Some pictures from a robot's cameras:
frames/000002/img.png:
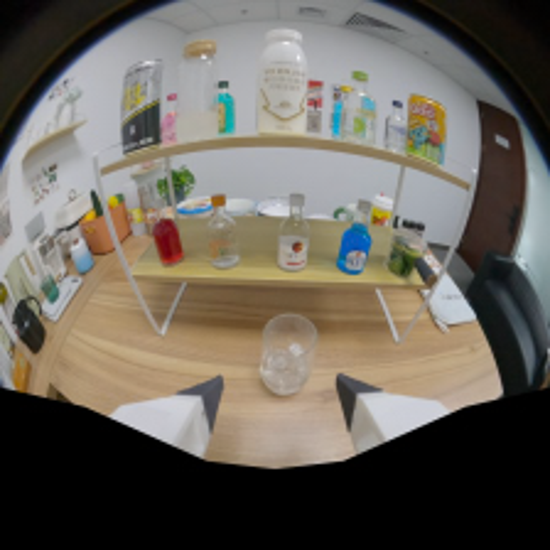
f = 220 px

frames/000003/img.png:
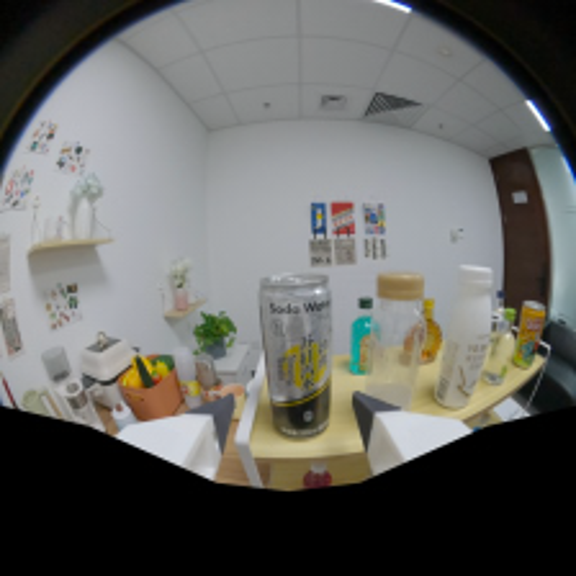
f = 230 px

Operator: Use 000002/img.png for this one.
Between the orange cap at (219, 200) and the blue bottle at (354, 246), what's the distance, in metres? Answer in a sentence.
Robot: The orange cap at (219, 200) and the blue bottle at (354, 246) sit about 0.174 metres from each other.
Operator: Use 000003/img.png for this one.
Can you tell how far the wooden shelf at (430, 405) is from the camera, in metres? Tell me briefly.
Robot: The wooden shelf at (430, 405) sits 0.183 metres from the camera.
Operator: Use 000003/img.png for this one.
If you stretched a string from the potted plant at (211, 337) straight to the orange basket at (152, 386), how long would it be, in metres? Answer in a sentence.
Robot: The orange basket at (152, 386) lies at a distance from the potted plant at (211, 337) of about 0.786 metres.
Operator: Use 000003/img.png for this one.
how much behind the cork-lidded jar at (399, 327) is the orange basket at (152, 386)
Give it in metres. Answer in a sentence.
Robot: From the viewpoint, the orange basket at (152, 386) is farther than the cork-lidded jar at (399, 327) by approximately 0.363 metres.
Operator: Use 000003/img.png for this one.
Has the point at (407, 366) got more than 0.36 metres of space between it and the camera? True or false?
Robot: False
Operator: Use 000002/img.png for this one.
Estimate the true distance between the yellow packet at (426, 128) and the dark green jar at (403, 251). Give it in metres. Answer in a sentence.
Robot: Going straight from the yellow packet at (426, 128) to the dark green jar at (403, 251) covers 0.172 metres.
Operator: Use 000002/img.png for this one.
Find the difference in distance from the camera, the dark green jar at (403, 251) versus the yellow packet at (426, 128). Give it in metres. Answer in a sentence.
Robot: The extra depth of the dark green jar at (403, 251) over the yellow packet at (426, 128) is 0.105 metres.
